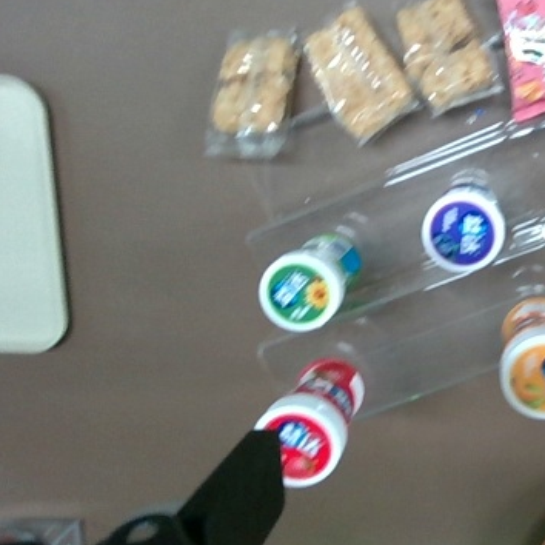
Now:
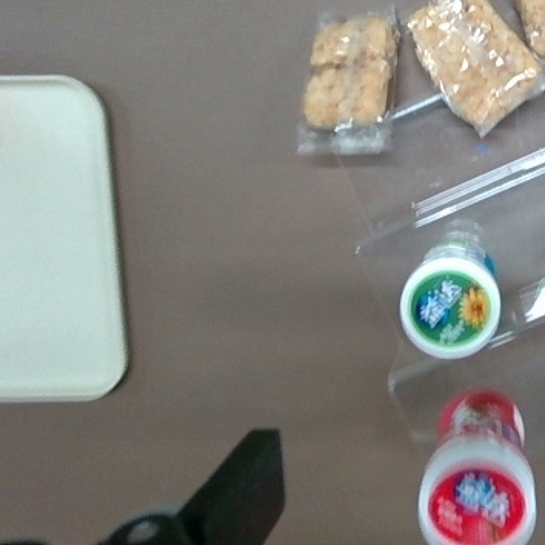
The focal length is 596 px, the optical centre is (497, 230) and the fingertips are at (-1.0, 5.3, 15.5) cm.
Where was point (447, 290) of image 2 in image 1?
[297, 279]
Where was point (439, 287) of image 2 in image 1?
[291, 276]
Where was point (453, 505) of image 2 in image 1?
[278, 445]
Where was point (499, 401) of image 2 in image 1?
[342, 367]
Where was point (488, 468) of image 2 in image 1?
[306, 419]
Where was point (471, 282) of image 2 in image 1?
[316, 274]
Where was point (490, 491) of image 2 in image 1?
[306, 436]
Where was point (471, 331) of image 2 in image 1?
[315, 312]
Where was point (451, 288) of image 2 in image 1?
[301, 278]
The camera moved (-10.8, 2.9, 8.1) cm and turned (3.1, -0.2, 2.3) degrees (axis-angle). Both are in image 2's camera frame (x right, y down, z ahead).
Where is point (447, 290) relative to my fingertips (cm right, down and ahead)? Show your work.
In image 1: (297, 279)
Lens distortion: small
With the camera's turn undone = (297, 279) rotated by (-3.1, 0.2, -2.3) degrees = (301, 320)
Shift in x = 301 - 447 = -146 px
Pixels from centre = 301 - 497 = -196 px
Depth = (focal length * move right - pixels from centre * move ahead) / shift = (596 * (-10.8) - (-196) * 8.1) / (-146) = (-6436.8 - (-1587.6)) / (-146) = -4849.2 / (-146) = 33.2 cm
Right of the camera = (x - centre x) * depth / focal length = (447 - 497) * 33.2 / 596 = -2.8 cm
Down from the camera = (y - centre y) * depth / focal length = (290 - 230) * 33.2 / 596 = 3.3 cm
From the fingertips = (right, down, depth) - fingertips = (-2.8, 3.3, 33.2) - (-1.0, 5.3, 15.5) = (-1.8, -2.0, 17.7) cm
Between the fingers? no
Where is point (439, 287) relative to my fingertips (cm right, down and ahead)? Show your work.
In image 1: (291, 276)
Lens distortion: small
With the camera's turn undone = (291, 276) rotated by (-3.1, 0.2, -2.3) degrees = (295, 317)
Shift in x = 295 - 439 = -144 px
Pixels from centre = 295 - 497 = -202 px
Depth = (focal length * move right - pixels from centre * move ahead) / shift = (596 * (-10.8) - (-202) * 8.1) / (-144) = (-6436.8 - (-1636.2)) / (-144) = -4800.6 / (-144) = 33.3 cm
Right of the camera = (x - centre x) * depth / focal length = (439 - 497) * 33.3 / 596 = -3.2 cm
Down from the camera = (y - centre y) * depth / focal length = (287 - 230) * 33.3 / 596 = 3.2 cm
From the fingertips = (right, down, depth) - fingertips = (-3.2, 3.2, 33.3) - (-1.0, 5.3, 15.5) = (-2.2, -2.1, 17.8) cm
Between the fingers? no
